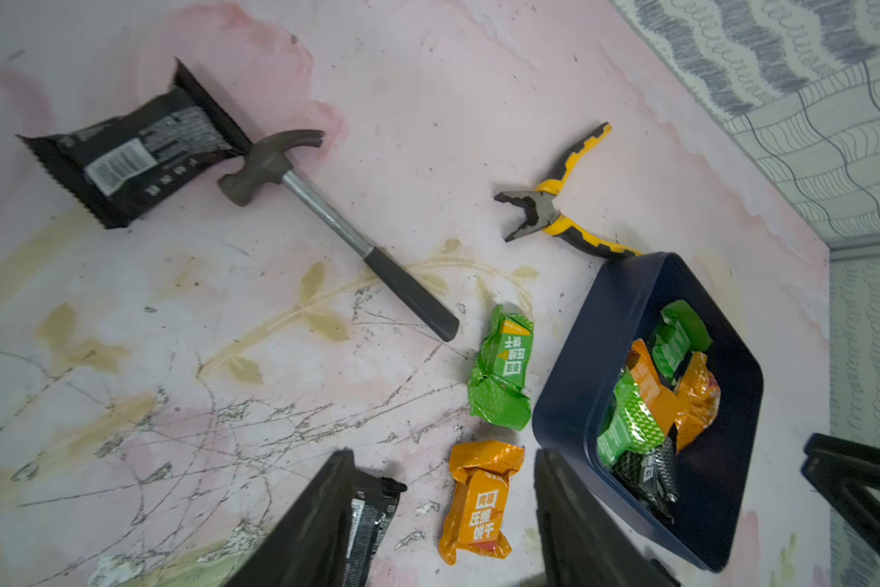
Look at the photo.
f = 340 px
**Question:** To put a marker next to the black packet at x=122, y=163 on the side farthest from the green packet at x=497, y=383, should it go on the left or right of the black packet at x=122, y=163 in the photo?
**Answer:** left

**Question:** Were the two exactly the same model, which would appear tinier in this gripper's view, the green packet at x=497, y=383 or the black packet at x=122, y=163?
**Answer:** the green packet

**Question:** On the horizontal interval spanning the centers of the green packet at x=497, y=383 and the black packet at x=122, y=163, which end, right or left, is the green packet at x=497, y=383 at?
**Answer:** right

